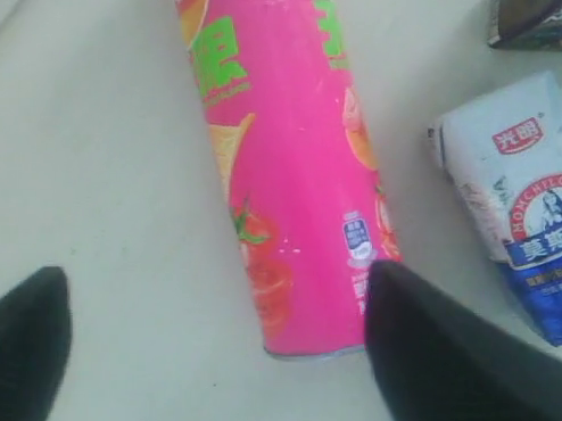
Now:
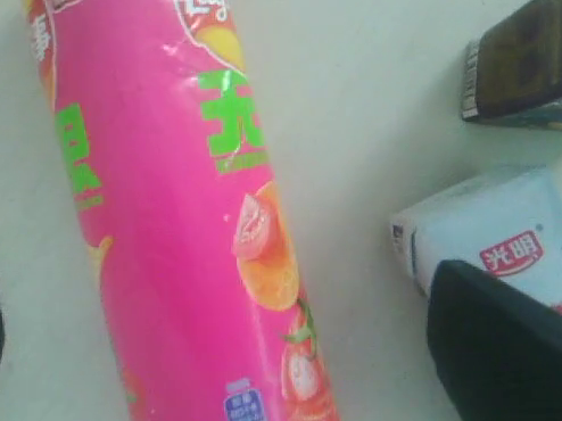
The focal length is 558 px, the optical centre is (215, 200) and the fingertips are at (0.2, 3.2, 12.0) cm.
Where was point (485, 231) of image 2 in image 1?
[497, 119]
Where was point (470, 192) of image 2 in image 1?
[488, 94]
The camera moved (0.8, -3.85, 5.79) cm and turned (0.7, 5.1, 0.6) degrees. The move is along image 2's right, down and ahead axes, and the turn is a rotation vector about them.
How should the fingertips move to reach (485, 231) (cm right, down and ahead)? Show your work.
In image 1: (497, 119)
Lens distortion: small
Corrected for the turn = (497, 119) rotated by (-0.7, -5.1, -0.6) degrees = (436, 126)
Shift in y = 126 − 231 = -105 px
Pixels from centre = 126 − 200 = -74 px
Depth = (focal length × move down − pixels from centre × move ahead) ÷ shift = (558 × (-3.85) − (-74) × 5.79) ÷ (-105) = (-2148.3 − (-428.46)) ÷ (-105) = -1719.84 ÷ (-105) = 16.4 cm
Right of the camera = (x − centre x) × depth ÷ focal length = (485 − 215) × 16.4 ÷ 558 = 7.9 cm
Down from the camera = (y − centre y) × depth ÷ focal length = (231 − 200) × 16.4 ÷ 558 = 0.9 cm
From the fingertips = (right, down, depth) − fingertips = (7.9, 0.9, 16.4) − (0.2, 3.2, 12.0) = (7.7, -2.3, 4.4) cm
If I closed now, would that point be between the fingertips? no
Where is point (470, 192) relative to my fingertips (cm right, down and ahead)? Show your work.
In image 1: (488, 94)
Lens distortion: small
Corrected for the turn = (488, 94) rotated by (-0.7, -5.1, -0.6) degrees = (427, 102)
Shift in y = 102 − 192 = -90 px
Pixels from centre = 102 − 200 = -98 px
Depth = (focal length × move down − pixels from centre × move ahead) ÷ shift = (558 × (-3.85) − (-98) × 5.79) ÷ (-90) = (-2148.3 − (-567.42)) ÷ (-90) = -1580.88 ÷ (-90) = 17.6 cm
Right of the camera = (x − centre x) × depth ÷ focal length = (470 − 215) × 17.6 ÷ 558 = 8.0 cm
Down from the camera = (y − centre y) × depth ÷ focal length = (192 − 200) × 17.6 ÷ 558 = -0.3 cm
From the fingertips = (right, down, depth) − fingertips = (8.0, -0.3, 17.6) − (0.2, 3.2, 12.0) = (7.8, -3.5, 5.6) cm
If I closed now, would that point be between the fingertips? no
